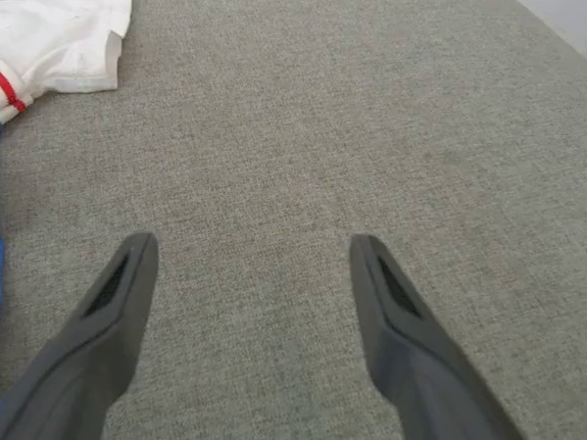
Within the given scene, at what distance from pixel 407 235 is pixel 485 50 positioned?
14.9 cm

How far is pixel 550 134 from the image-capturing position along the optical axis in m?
0.25

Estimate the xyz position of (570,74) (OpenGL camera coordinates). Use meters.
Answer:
(0.153, 0.081, -0.287)

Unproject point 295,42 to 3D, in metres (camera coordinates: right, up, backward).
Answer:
(0.000, 0.099, -0.277)

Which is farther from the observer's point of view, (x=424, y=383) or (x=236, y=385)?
(x=236, y=385)

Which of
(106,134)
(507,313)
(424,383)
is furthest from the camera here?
(106,134)

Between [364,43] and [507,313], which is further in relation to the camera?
[364,43]

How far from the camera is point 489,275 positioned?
19.3 cm

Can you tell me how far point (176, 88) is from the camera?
24.6 cm

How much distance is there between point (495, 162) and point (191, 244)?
0.14 m

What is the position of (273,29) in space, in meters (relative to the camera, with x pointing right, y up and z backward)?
(-0.013, 0.110, -0.285)

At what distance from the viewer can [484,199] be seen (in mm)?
215

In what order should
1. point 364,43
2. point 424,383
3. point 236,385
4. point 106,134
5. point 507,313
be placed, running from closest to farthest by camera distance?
1. point 424,383
2. point 236,385
3. point 507,313
4. point 106,134
5. point 364,43

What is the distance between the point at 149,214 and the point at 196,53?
11.3 centimetres

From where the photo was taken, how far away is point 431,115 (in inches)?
9.65

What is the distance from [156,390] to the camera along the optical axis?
0.16 metres

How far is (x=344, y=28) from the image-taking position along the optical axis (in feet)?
0.95

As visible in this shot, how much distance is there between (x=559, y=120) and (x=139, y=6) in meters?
0.25

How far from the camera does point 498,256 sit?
0.20m

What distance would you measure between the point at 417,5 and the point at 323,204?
0.592ft

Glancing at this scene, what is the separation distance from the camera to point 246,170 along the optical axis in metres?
0.21

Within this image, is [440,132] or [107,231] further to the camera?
[440,132]
